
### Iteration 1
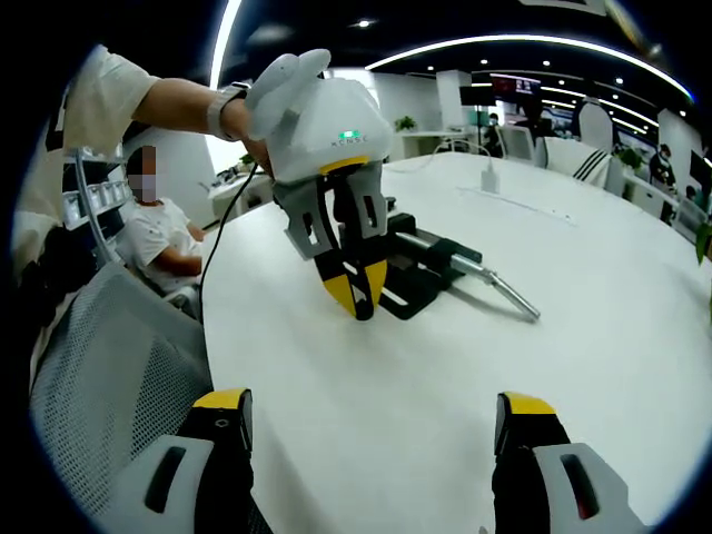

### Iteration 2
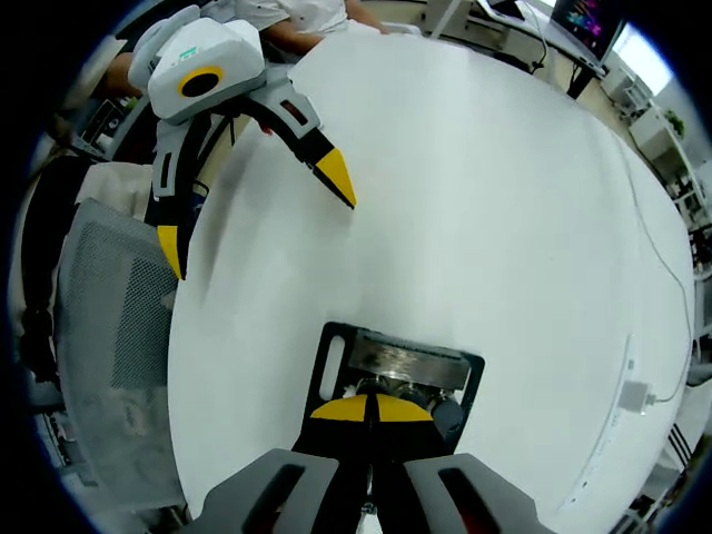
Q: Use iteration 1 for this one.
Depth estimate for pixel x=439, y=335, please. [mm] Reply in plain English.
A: The estimated depth of pixel x=439, y=335 from the camera is 189 millimeters.
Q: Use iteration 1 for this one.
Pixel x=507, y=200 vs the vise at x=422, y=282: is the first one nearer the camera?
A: no
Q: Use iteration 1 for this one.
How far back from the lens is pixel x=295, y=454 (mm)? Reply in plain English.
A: In camera coordinates, pixel x=295, y=454 has a depth of 123 millimeters.
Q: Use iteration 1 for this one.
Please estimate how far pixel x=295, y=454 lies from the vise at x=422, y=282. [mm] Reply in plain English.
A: Pixel x=295, y=454 and the vise at x=422, y=282 sit about 177 millimeters from each other.
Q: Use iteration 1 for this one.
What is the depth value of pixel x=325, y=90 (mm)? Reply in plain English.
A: The camera is separated from pixel x=325, y=90 by 84 millimeters.
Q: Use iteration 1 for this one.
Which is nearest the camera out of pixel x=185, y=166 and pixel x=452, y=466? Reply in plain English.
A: Between pixel x=185, y=166 and pixel x=452, y=466, the lens is nearest to pixel x=452, y=466.
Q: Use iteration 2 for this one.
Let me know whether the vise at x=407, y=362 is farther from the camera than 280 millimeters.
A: no
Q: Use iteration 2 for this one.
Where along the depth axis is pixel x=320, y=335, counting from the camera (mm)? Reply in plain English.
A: The depth of pixel x=320, y=335 is 183 millimeters.
